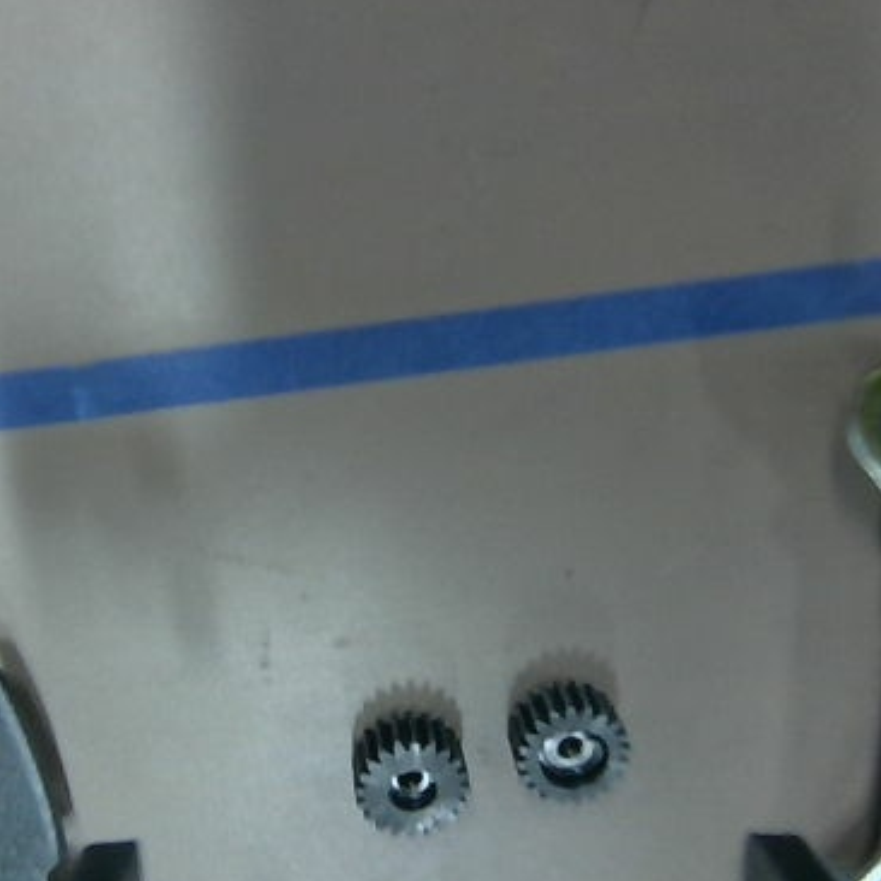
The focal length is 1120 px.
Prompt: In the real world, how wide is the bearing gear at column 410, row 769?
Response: 2.1 cm

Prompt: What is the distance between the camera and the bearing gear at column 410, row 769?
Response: 21.0 cm

